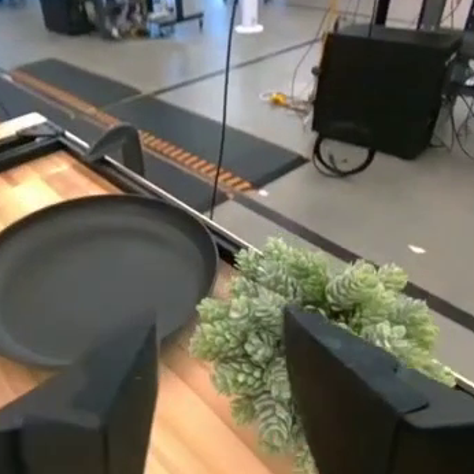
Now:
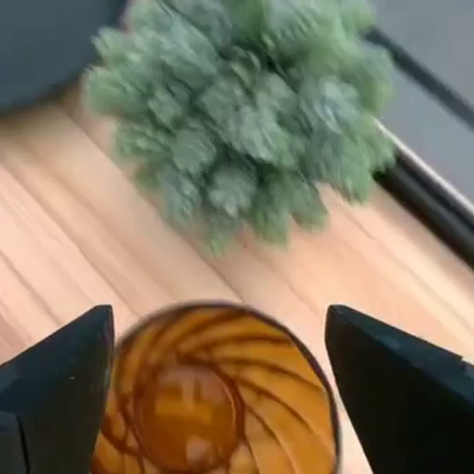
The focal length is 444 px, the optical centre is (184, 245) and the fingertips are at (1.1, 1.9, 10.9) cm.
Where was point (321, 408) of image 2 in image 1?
out of view
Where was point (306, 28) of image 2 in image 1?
[356, 288]
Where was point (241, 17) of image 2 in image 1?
[309, 285]
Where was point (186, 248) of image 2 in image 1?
out of view
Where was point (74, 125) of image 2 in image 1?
[173, 374]
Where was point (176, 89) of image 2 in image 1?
[264, 336]
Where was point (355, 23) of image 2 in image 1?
[395, 285]
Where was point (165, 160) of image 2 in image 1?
[260, 392]
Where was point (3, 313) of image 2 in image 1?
out of view
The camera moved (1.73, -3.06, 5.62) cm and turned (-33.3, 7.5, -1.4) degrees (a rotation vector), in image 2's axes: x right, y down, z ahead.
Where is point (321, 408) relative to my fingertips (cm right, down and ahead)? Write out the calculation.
Same point in image 1: out of view, so can't triangulate
Estimated depth ≈ 16.2 cm
Right of the camera = (x − centre x) × depth / focal length = (321 − 184) × 16.2 / 444 = 5.0 cm
Down from the camera = (y − centre y) × depth / focal length = (408 − 245) × 16.2 / 444 = 5.9 cm
Offset = (right, down, depth) − fingertips = (5.0, 5.9, 16.2) − (1.1, 1.9, 10.9) = (3.9, 4.0, 5.3) cm
Would the fingertips close on that exact spot? no
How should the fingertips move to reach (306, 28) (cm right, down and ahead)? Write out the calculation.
Same point in image 1: (356, 288)
Lens distortion: small
Corrected for the turn = (356, 288) rotated by (33.3, -7.5, 1.4) degrees = (309, 19)
Disparity in y = 19 − 28 = -9 px, too small to triangulate
Estimated depth ≈ 17.9 cm
Right of the camera ≈ 4.9 cm
Down from the camera ≈ -8.9 cm
Offset = (right, down, depth) − fingertips = (4.9, -8.9, 17.9) − (1.1, 1.9, 10.9) = (3.8, -10.8, 7.0) cm
Would the fingertips close on that exact spot? no
